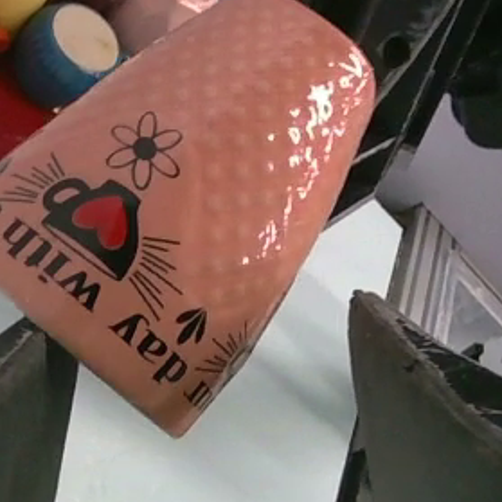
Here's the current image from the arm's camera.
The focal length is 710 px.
Prompt: Is the mug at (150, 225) too wide to fit in a gripper that opens to 100 millimeters?
A: No B: Yes
Response: A

Prompt: Identify the direction, left or right, in which the mug must move to be horizontally centred in the picture.
A: right B: left
Response: A

